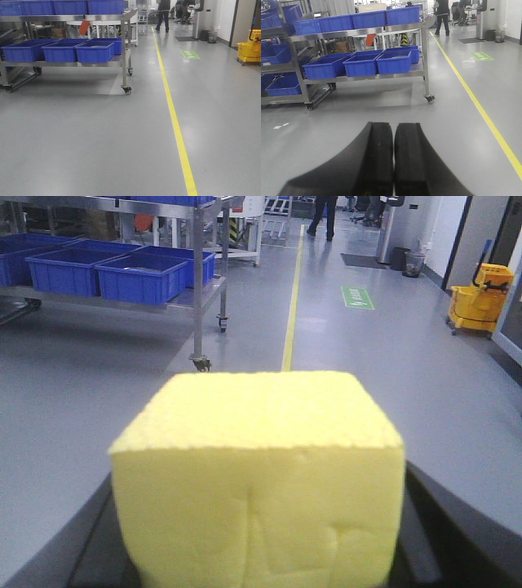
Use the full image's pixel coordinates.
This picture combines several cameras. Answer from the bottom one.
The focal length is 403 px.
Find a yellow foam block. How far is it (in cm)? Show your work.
Pixel: (259, 478)
Opposite edges: (112, 479), (404, 479)
Size in the image = 404 - 112 = 292 px
Real size: about 5.5 cm
Depth = focal length * real size / size in the image = 403 * 5.5 / 292 = 7.6 cm
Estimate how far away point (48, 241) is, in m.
2.655
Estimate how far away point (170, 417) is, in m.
0.080
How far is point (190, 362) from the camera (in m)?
2.395
